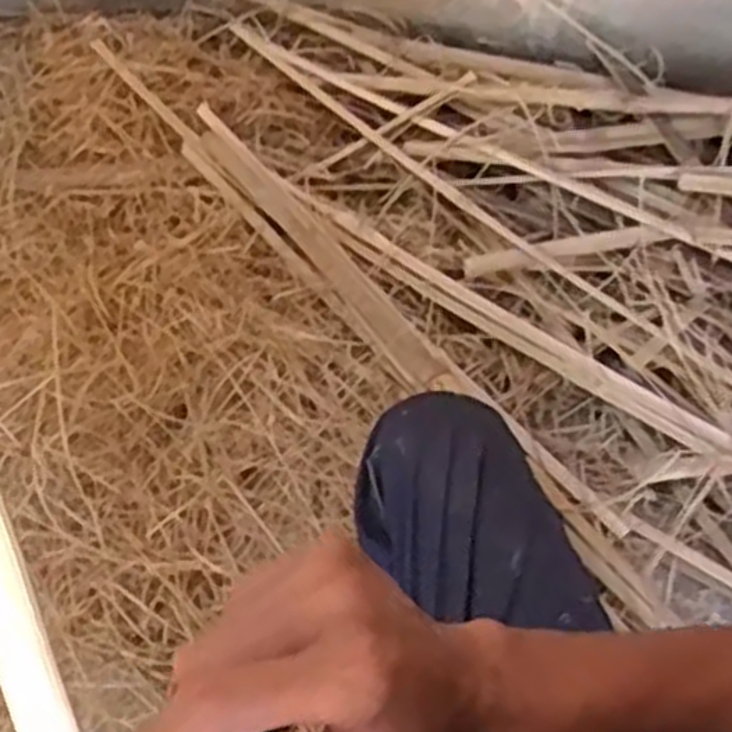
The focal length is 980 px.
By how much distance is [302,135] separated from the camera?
4.019 ft

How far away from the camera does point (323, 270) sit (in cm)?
111.8

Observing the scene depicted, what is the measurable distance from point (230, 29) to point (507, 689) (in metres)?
1.10

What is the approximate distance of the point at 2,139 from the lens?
126.2 centimetres

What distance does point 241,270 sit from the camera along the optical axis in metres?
1.13

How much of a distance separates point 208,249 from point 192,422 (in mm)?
214

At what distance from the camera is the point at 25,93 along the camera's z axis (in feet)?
4.21

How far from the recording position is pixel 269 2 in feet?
4.26

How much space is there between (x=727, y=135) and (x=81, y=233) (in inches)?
30.17

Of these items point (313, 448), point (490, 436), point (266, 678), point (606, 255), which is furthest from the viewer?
point (606, 255)

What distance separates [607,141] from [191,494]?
64.6cm

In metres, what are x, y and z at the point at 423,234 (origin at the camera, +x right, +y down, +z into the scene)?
(0.063, -0.151, 1.172)

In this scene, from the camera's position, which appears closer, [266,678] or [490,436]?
[266,678]

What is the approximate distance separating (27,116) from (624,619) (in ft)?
3.10

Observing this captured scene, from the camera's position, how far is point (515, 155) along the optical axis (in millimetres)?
1198

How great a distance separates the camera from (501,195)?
1199mm

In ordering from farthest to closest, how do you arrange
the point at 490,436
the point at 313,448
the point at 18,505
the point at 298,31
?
the point at 298,31, the point at 313,448, the point at 18,505, the point at 490,436

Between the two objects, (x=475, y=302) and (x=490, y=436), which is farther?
(x=475, y=302)

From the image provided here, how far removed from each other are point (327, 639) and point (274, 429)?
75.2 centimetres

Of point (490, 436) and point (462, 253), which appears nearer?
point (490, 436)

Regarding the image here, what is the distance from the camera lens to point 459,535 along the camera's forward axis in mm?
719

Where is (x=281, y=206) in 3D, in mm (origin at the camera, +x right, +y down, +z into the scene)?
(-99, -180, 1133)

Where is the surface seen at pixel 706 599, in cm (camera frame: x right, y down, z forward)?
(33.6, 23.5, 101.0)
